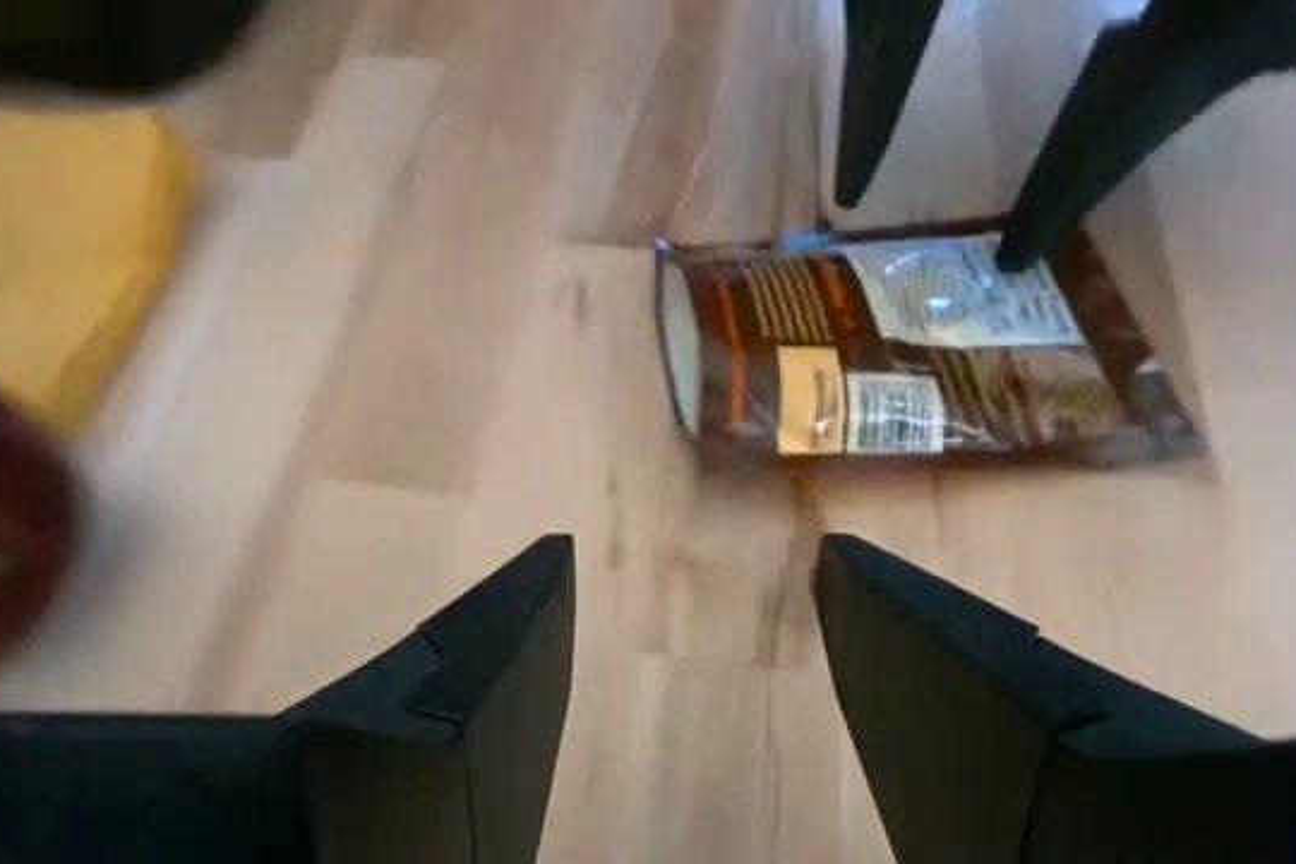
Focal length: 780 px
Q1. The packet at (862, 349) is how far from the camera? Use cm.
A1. 19.3 cm

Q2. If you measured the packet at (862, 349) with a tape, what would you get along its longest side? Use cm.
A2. 12.6 cm

